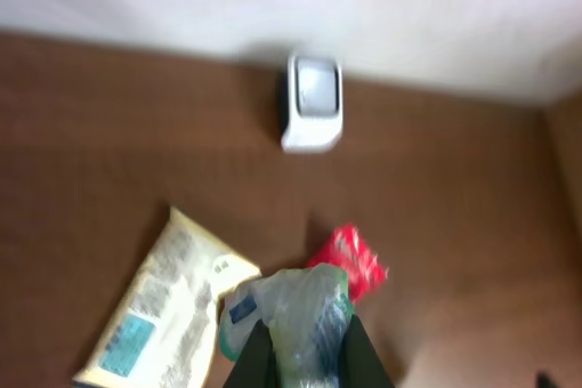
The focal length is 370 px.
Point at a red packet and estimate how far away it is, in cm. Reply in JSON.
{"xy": [346, 251], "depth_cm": 54.0}
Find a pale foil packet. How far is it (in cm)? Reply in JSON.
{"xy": [147, 366], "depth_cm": 40.7}
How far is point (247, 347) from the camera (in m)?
0.07
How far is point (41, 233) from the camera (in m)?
0.42
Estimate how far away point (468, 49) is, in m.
0.66
